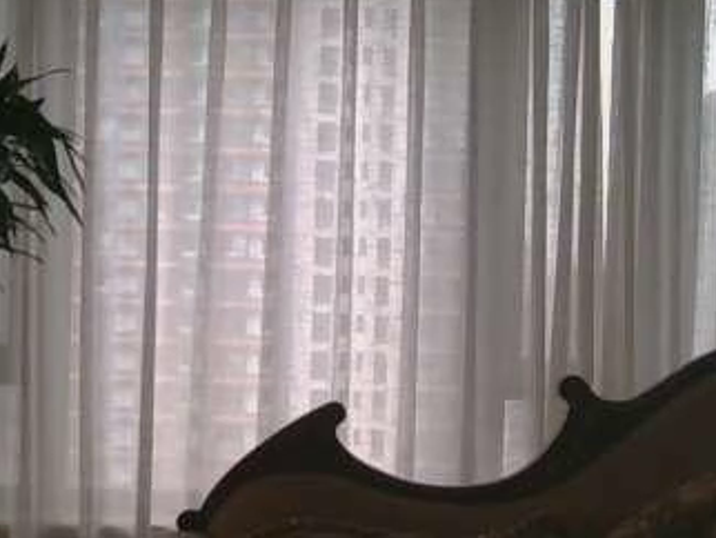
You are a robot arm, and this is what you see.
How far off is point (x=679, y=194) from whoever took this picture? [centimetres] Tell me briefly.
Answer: Point (x=679, y=194) lies at roughly 268.8 centimetres from the camera.
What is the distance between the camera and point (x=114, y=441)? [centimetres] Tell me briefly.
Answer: The camera sees point (x=114, y=441) at a depth of 248.2 centimetres.
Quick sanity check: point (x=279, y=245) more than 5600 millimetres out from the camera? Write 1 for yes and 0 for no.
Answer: 0
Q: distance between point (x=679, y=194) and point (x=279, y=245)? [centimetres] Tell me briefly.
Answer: The segment joining point (x=679, y=194) and point (x=279, y=245) has a length of 119.0 centimetres.
